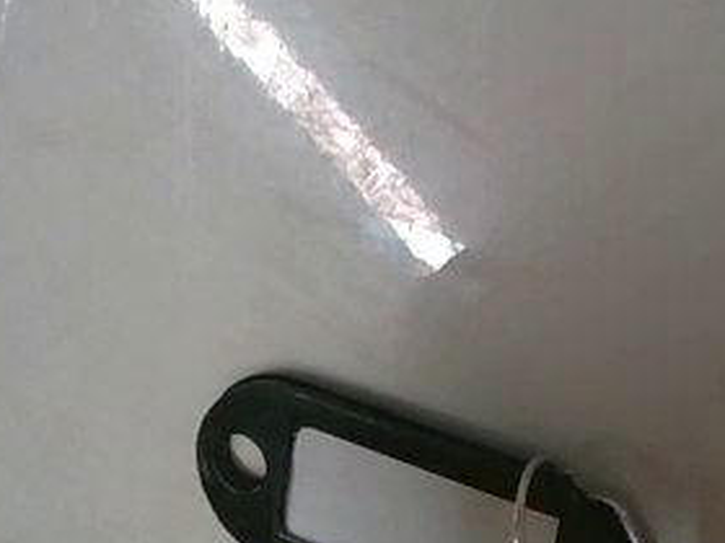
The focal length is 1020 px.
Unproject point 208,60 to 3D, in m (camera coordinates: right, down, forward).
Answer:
(-0.015, -0.021, 0.105)

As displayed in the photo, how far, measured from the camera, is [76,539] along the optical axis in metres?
0.129

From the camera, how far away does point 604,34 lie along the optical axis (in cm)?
8.8

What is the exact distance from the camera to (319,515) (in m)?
0.113

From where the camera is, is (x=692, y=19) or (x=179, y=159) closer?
(x=692, y=19)

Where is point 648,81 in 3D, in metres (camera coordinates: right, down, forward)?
(0.025, -0.017, 0.087)

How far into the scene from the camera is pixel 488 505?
0.341 feet

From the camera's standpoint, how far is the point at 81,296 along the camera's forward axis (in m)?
0.119

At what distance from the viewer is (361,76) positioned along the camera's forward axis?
0.323 feet

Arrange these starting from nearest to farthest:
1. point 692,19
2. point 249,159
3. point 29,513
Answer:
point 692,19 < point 249,159 < point 29,513

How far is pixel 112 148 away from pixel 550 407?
0.054 m

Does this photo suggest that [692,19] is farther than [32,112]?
No

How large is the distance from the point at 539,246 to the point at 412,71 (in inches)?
0.81

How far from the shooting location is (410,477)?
0.351 feet

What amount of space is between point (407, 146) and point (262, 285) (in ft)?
0.074

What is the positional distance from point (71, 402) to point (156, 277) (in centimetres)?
2.1

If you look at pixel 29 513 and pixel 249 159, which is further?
pixel 29 513

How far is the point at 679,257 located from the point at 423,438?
3.2cm

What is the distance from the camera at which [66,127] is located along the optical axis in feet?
0.375

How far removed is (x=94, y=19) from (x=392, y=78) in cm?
3.4

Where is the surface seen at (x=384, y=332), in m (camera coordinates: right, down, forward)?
(0.002, 0.006, 0.105)

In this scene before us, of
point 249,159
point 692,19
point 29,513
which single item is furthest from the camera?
point 29,513

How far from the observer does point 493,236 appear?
0.319ft
